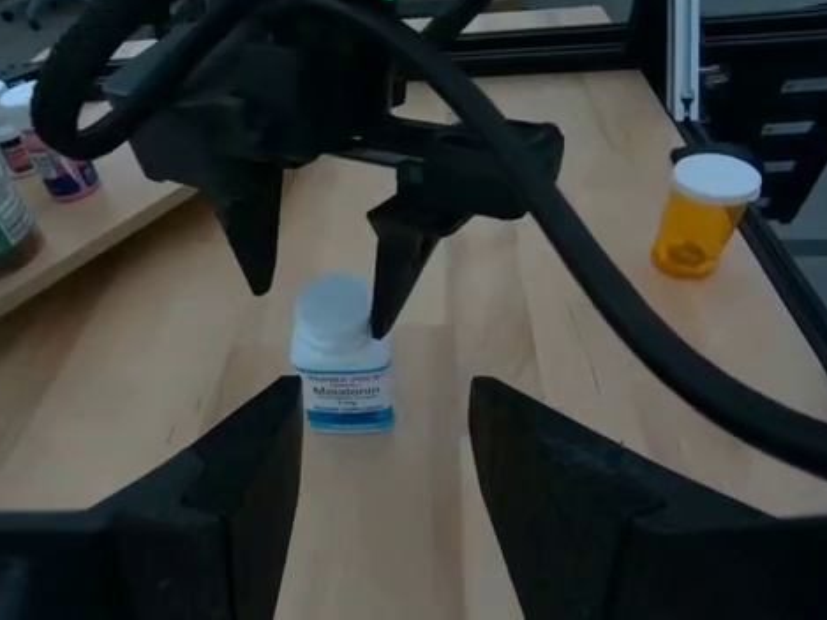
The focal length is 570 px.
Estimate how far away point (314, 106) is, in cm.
17.9
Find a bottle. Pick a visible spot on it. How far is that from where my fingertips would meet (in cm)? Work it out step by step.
Where the fingertips would meet: at (395, 407), depth ≈ 11.0 cm
Bottle: at (341, 361), depth ≈ 26.9 cm
Ahead = object depth - fingertip depth = 26.9 - 11.0 = 15.9 cm
Right of the fingertips ≈ -1.1 cm
Down from the fingertips ≈ 0.7 cm
Total distance = √(ahead² + right² + down²) = √(15.9² + (-1.1)² + 0.7²) = 16.0 cm
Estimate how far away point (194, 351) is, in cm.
36.4
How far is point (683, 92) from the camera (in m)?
0.501
